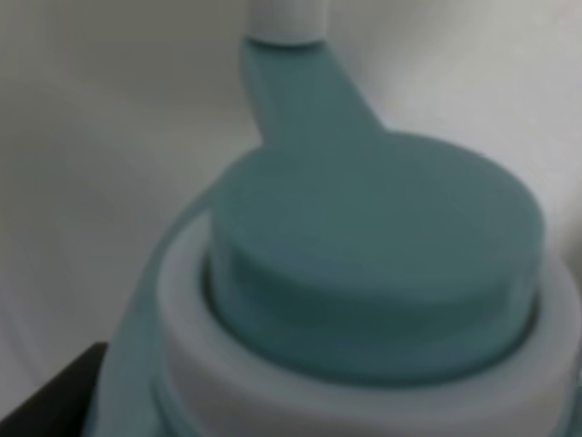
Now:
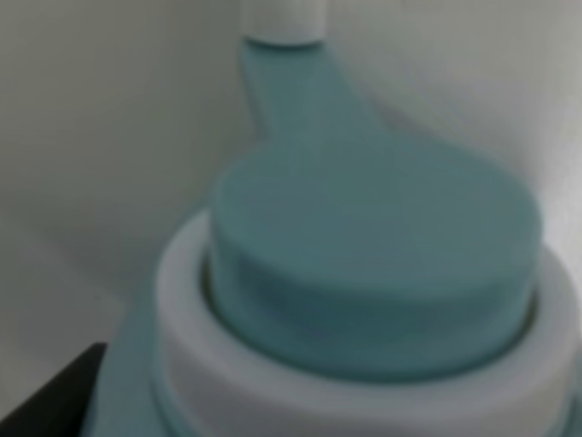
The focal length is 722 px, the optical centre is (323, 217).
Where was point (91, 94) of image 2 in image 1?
[151, 19]
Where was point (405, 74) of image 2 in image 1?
[380, 2]
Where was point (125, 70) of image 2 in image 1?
[176, 0]
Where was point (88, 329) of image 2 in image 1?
[141, 207]
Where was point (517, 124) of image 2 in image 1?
[461, 40]
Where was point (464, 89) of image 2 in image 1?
[422, 13]
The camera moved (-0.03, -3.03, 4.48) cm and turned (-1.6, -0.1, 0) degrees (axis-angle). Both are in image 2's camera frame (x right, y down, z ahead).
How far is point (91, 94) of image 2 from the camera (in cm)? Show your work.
In image 1: (151, 19)
Lens distortion: small
With the camera's turn undone = (151, 19) rotated by (1.6, 0.1, 0) degrees = (151, -3)
Disparity in y = -3 − 94 = -97 px
Pixels from centre = -3 − 217 = -220 px
Depth = (focal length × move down − pixels from centre × move ahead) ÷ disparity = (722 × (-3.03) − (-220) × 4.48) ÷ (-97) = (-2187.66 − (-985.6)) ÷ (-97) = -1202.06 ÷ (-97) = 12.4 cm
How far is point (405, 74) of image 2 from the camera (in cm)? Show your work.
In image 1: (380, 2)
Lens distortion: small
With the camera's turn undone = (380, 2) rotated by (1.6, 0.1, 0) degrees = (382, -20)
Disparity in y = -20 − 74 = -94 px
Pixels from centre = -20 − 217 = -237 px
Depth = (focal length × move down − pixels from centre × move ahead) ÷ disparity = (722 × (-3.03) − (-237) × 4.48) ÷ (-94) = (-2187.66 − (-1061.76)) ÷ (-94) = -1125.9 ÷ (-94) = 12.0 cm
